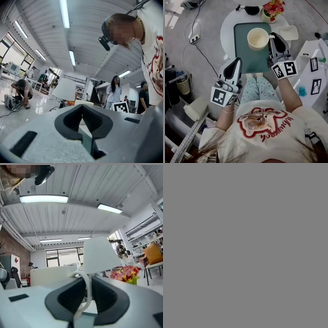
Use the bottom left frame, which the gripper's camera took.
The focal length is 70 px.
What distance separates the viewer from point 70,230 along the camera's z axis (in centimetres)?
359.8

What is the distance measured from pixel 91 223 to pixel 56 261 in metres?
3.741

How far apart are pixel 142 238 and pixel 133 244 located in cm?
71.5

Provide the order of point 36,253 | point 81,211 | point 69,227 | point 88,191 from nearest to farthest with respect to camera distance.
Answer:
point 88,191 → point 81,211 → point 69,227 → point 36,253

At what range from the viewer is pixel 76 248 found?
5534 mm

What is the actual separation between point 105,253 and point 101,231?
4.527 m

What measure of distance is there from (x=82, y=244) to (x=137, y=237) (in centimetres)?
415.9

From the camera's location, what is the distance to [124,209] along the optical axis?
2.544 metres

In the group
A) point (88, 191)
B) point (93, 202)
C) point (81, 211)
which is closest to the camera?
point (88, 191)

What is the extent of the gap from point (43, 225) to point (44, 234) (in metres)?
0.631

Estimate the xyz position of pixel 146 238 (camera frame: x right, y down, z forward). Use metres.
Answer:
(3.016, -0.372, 2.195)

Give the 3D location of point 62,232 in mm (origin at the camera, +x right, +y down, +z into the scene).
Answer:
(-1078, -750, 3538)

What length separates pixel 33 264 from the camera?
419.0cm

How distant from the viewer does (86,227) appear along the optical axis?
362.3 cm

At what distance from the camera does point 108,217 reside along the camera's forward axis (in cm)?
295.5

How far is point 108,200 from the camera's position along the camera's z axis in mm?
2010

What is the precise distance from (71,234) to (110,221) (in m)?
2.415

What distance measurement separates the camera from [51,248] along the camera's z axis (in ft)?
16.171

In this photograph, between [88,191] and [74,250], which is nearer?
[88,191]

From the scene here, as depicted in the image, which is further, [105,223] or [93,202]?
[105,223]

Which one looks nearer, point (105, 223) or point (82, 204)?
point (82, 204)

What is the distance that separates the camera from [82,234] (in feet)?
14.404

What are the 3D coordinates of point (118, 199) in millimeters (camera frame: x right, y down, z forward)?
(1418, -1855, 1991)
